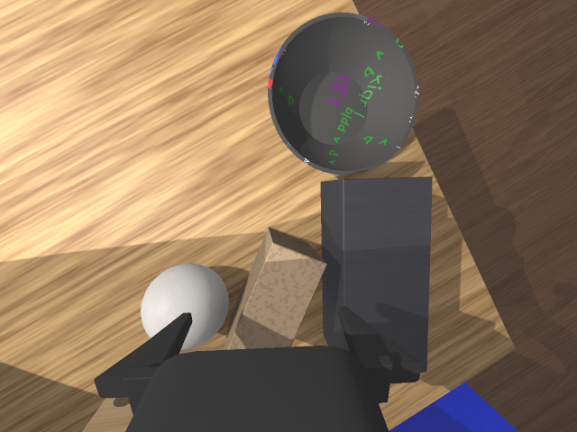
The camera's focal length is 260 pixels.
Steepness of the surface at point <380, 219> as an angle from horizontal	0 degrees
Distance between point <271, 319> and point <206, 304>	2.1 inches
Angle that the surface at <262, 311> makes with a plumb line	90 degrees
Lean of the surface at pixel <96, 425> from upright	0 degrees
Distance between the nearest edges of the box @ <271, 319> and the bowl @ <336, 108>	2.6 inches
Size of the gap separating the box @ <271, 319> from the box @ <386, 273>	0.6 inches
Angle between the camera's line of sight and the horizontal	81 degrees
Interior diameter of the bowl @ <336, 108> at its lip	4.9 inches
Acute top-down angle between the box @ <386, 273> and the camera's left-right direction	88 degrees
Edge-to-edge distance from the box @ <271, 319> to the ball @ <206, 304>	0.3 inches
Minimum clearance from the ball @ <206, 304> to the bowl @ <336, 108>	4.9 inches
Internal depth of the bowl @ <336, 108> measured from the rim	1.4 inches
